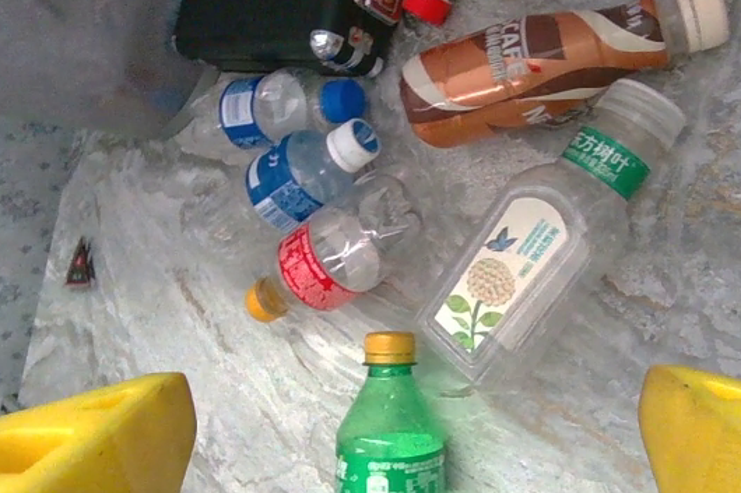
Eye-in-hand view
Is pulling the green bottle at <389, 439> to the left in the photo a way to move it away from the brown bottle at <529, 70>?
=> yes
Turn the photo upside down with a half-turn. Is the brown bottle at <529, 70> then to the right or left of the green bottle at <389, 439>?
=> left
